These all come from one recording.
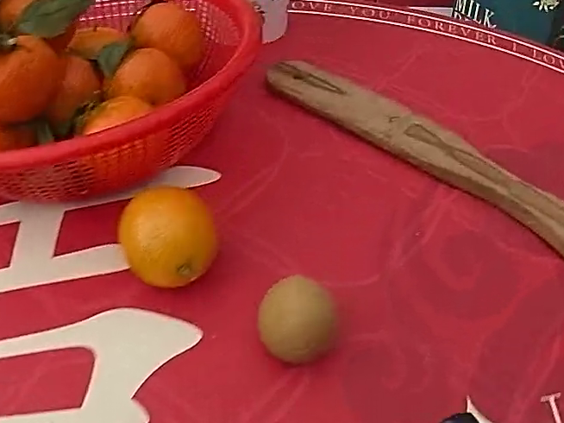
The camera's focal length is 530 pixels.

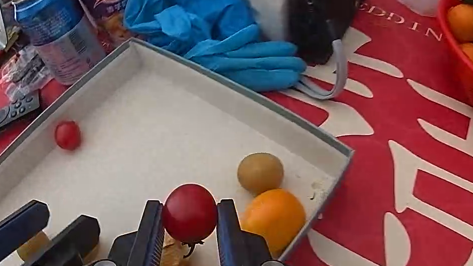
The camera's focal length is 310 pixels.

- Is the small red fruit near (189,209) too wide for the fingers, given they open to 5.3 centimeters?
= No
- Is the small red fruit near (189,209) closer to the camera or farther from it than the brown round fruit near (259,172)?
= closer
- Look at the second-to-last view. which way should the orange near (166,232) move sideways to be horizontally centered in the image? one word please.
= right
